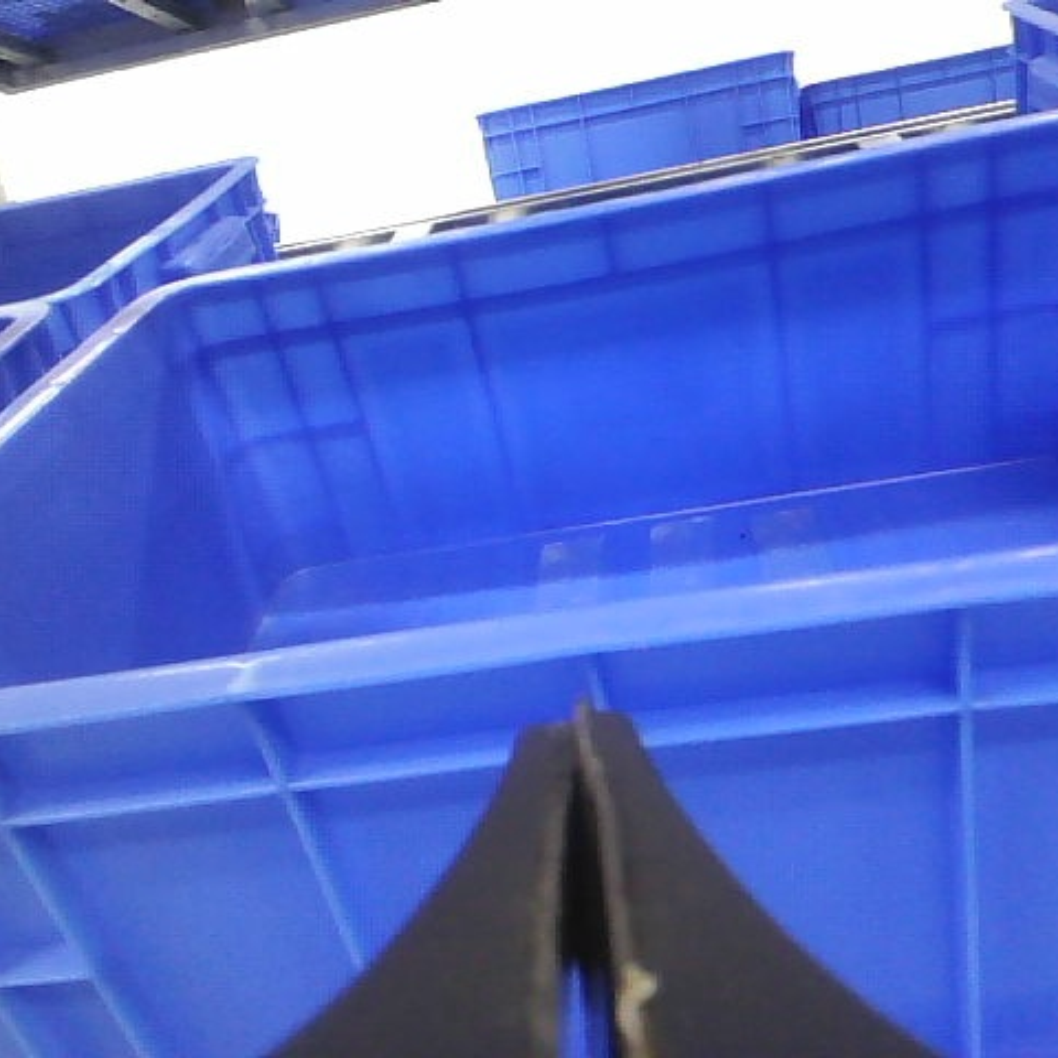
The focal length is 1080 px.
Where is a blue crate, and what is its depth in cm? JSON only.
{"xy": [730, 109], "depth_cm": 145.0}
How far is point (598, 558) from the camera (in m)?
0.527
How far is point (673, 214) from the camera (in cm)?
47.2
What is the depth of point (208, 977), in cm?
26.2
